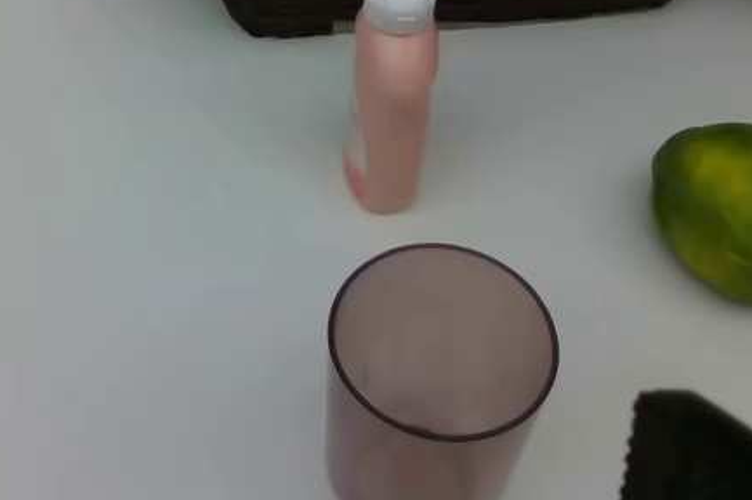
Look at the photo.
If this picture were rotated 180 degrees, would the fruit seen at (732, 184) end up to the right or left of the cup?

left

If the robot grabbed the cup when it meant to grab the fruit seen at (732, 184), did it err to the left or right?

left

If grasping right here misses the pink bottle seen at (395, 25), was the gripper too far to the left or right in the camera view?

left

